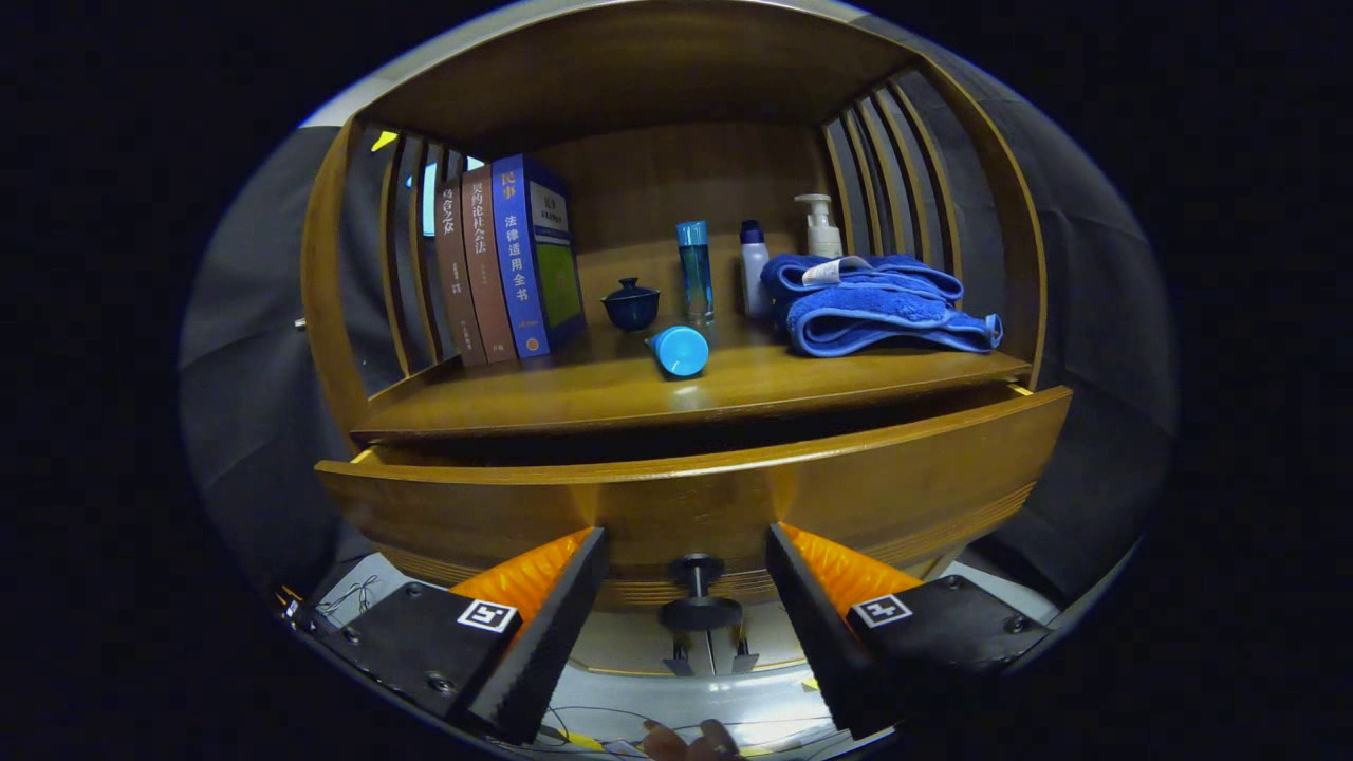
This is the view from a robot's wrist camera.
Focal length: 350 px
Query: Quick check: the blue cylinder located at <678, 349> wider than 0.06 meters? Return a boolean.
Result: False
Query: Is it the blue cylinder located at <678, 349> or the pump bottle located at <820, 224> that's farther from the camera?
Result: The pump bottle.
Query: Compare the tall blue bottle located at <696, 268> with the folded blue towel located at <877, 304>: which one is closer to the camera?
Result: The folded blue towel.
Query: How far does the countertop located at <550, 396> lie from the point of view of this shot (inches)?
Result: ~8.5 inches.
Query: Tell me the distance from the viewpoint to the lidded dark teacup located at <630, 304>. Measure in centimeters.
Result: ~37.6 centimeters.
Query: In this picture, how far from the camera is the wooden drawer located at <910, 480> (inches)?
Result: ~4.9 inches.
